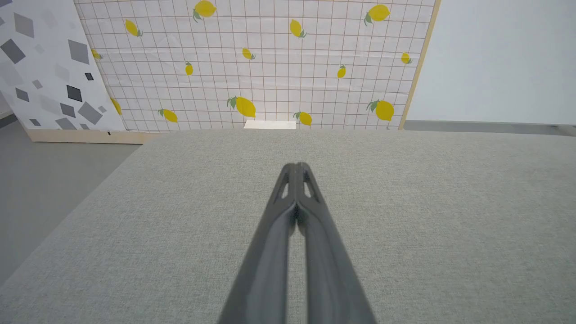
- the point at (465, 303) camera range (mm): 175
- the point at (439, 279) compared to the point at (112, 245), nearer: point at (439, 279)
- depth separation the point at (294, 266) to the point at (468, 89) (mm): 834
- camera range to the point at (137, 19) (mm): 754
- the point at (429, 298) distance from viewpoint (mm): 180
